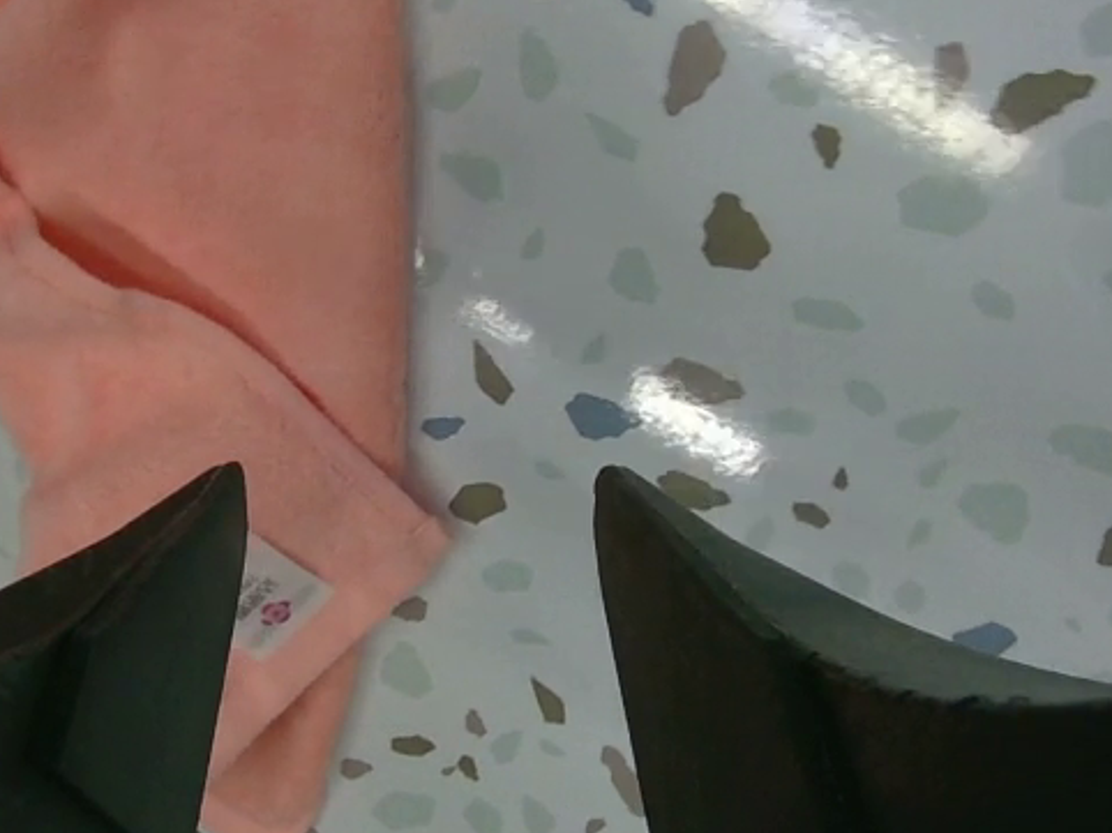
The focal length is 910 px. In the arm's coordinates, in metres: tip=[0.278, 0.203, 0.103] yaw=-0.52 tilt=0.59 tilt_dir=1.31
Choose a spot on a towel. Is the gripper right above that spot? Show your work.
Towel: at (109, 31)
Spot straight below the gripper: (481, 341)
Error right in the picture: about -0.089 m
Error up in the picture: about 0.076 m
Picture right, in the arm's axes = (cos(yaw), sin(yaw)) = (cos(-0.52), sin(-0.52)) = (0.868, -0.497)
Picture up, in the arm's axes = (-sin(yaw), cos(yaw)) = (0.497, 0.868)
Move = error right * picture right + error up * picture up = -0.089 * (0.868, -0.497) + 0.076 * (0.497, 0.868) = (-0.039, 0.110) m
Target = tip + move = (0.278, 0.203) + (-0.039, 0.110) = (0.239, 0.313) m
Distance to move = sqrt((-0.039)^2 + 0.110^2) = 0.117 m
Lined up (within 0.02 m)? 0.117 >= 0.02, so no
